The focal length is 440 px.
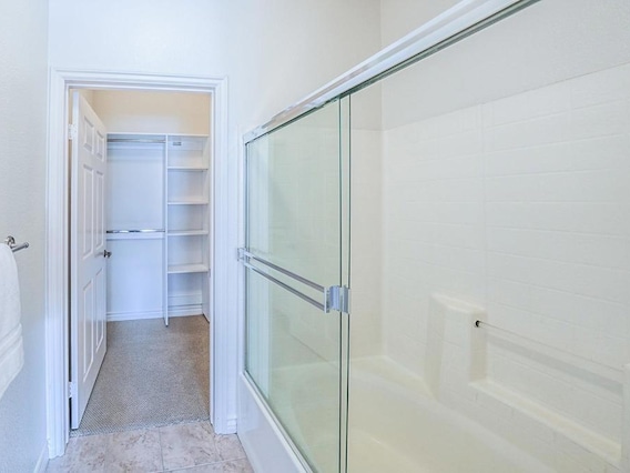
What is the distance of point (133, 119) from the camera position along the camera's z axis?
4388 mm

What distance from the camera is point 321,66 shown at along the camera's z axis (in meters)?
2.58

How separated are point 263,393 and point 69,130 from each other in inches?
66.5

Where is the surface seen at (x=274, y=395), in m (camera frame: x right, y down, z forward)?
(-0.19, 0.74, 2.02)

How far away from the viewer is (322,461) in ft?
5.08

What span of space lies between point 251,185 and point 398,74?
3.53ft

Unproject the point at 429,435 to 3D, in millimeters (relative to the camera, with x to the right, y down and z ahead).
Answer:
(515, 892, 1956)

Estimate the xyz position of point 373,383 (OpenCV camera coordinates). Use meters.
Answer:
(0.32, 0.80, 2.36)

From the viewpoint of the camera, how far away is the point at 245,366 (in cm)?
241

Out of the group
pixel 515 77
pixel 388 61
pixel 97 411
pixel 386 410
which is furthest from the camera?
pixel 97 411

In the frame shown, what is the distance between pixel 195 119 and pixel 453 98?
312 centimetres

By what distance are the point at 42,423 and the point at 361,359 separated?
1684mm

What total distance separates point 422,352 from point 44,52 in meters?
2.42

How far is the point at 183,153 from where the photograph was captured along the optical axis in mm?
4699

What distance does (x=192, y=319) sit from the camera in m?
4.69

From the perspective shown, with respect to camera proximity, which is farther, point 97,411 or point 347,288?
point 97,411

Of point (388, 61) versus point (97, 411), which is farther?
point (97, 411)

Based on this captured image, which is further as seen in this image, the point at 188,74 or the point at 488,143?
the point at 188,74

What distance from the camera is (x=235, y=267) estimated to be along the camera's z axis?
244cm

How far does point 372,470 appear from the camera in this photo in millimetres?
1946

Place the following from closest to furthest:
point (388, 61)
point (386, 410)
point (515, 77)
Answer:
point (388, 61) < point (515, 77) < point (386, 410)

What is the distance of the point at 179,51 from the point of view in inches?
91.3

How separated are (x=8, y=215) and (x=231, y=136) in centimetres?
115
